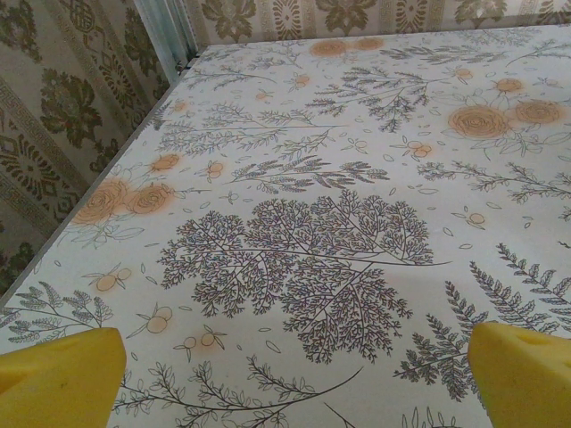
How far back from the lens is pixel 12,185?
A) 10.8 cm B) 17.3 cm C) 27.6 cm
C) 27.6 cm
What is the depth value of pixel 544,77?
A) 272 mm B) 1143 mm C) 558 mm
A) 272 mm
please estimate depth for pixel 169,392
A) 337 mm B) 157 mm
B) 157 mm
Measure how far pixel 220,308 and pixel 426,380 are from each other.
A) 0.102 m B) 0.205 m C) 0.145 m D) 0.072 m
A) 0.102 m
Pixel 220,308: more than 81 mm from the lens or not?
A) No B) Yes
B) Yes
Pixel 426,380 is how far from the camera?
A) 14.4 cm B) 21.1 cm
A) 14.4 cm
